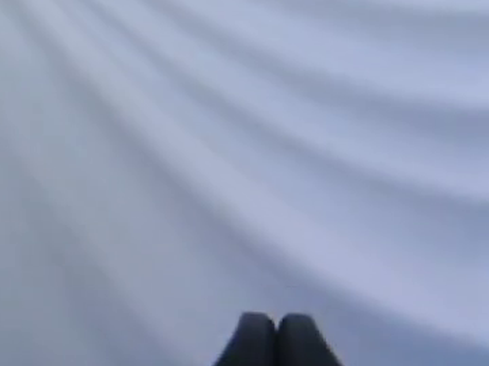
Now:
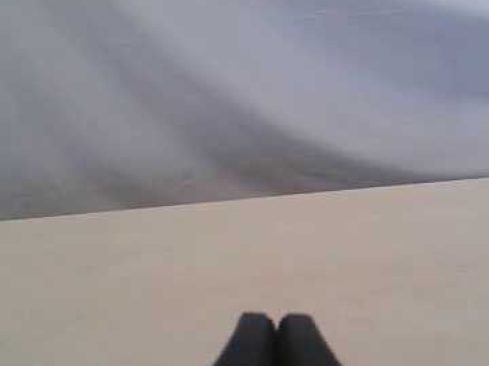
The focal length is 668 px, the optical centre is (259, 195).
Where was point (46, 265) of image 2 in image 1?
out of view
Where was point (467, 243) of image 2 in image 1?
out of view
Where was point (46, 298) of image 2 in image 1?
out of view
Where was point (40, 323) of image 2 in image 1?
out of view
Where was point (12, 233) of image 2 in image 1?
out of view
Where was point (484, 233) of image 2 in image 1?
out of view
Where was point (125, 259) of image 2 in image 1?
out of view
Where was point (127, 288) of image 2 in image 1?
out of view
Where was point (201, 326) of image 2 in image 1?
out of view
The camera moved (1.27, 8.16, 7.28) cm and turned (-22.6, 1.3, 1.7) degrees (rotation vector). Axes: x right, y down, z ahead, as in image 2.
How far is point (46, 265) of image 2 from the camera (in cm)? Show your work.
Same point in image 1: out of view, so can't triangulate
Estimated depth ≈ 61.1 cm
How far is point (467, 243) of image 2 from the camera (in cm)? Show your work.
Same point in image 1: out of view, so can't triangulate
Estimated depth ≈ 56.3 cm
